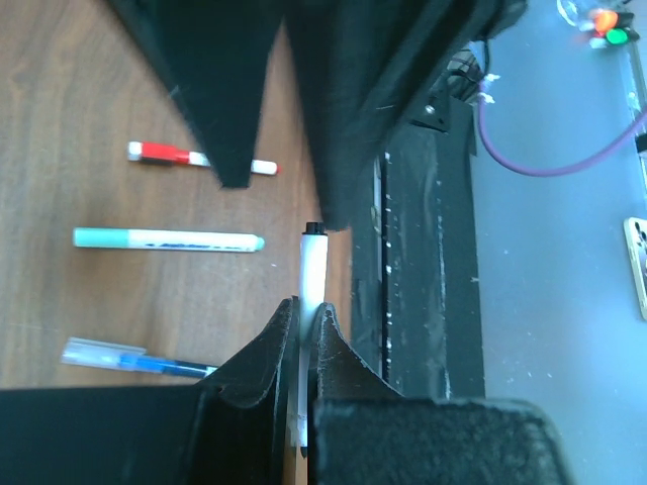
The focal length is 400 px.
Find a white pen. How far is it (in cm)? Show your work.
Pixel: (106, 237)
Opposite edges: (73, 237), (264, 242)
Span in pixels = sqrt((264 - 73)^2 + (242 - 237)^2) = 191 px
Real span ≈ 12.4 cm
Distance = focal length * real span / span in pixels = 400 * 12.4 / 191 = 26.0 cm
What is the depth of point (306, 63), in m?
0.078
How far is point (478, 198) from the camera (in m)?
0.435
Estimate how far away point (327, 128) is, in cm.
8.9
